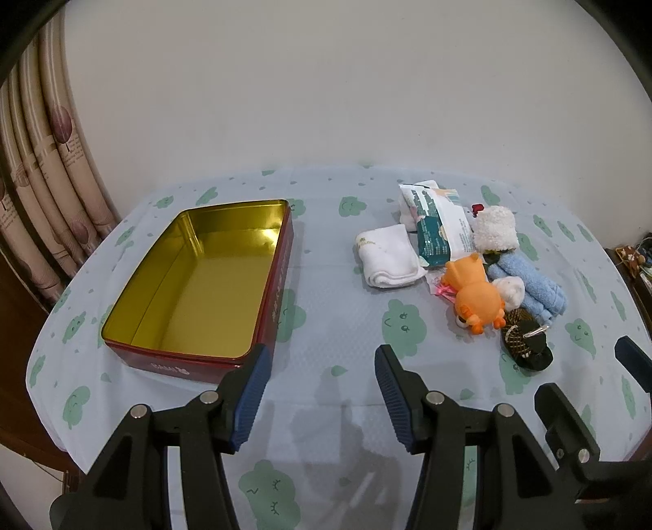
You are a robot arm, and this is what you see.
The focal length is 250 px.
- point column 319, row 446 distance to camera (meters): 0.159
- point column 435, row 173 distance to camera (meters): 0.458
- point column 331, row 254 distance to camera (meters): 0.311
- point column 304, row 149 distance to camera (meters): 0.473
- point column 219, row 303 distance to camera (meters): 0.269
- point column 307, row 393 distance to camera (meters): 0.192
